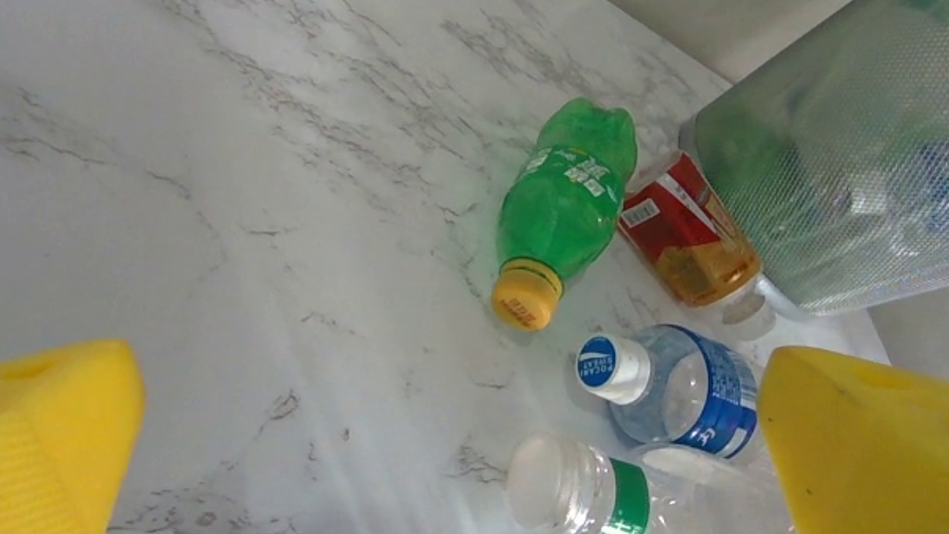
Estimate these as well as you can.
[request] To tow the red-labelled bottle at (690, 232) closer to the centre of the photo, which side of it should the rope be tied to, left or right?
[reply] left
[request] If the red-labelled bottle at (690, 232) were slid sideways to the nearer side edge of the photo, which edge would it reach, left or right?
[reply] right
